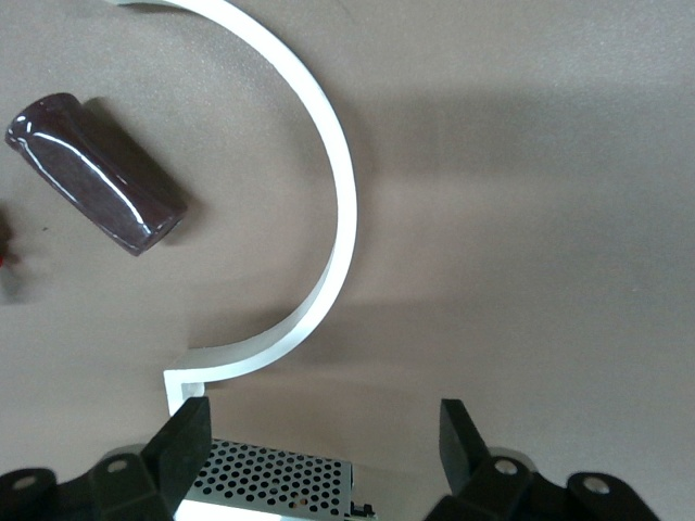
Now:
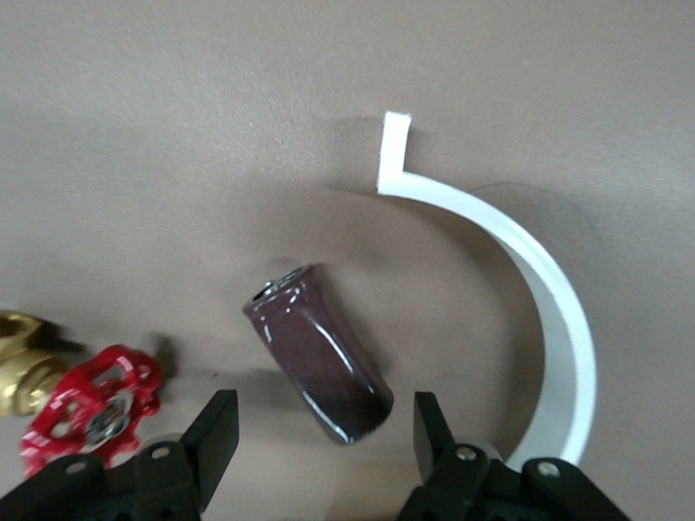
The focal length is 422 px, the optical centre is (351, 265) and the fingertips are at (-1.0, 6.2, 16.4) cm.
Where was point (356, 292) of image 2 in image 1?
[137, 118]
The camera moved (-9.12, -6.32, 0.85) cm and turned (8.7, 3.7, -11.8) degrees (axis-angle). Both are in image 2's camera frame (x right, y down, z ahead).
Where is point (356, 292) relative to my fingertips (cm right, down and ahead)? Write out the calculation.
Match in image 1: (137, 118)
Lens distortion: small
Without the rotation = (137, 118) rotated by (-8.7, -3.7, 11.8) degrees = (141, 141)
Shift in x = 141 - 356 = -215 px
Pixels from centre = 141 - 351 = -210 px
Depth = (focal length * move right - pixels from centre * move ahead) / shift = (422 * (-9.12) - (-210) * 0.85) / (-215) = (-3848.64 - (-178.5)) / (-215) = -3670.14 / (-215) = 17.1 cm
Right of the camera = (x - centre x) * depth / focal length = (356 - 351) * 17.1 / 422 = 0.2 cm
Down from the camera = (y - centre y) * depth / focal length = (292 - 265) * 17.1 / 422 = 1.1 cm
From the fingertips = (right, down, depth) - fingertips = (0.2, 1.1, 17.1) - (-1.0, 6.2, 16.4) = (1.2, -5.1, 0.7) cm
Would the fingertips close on that exact spot? no
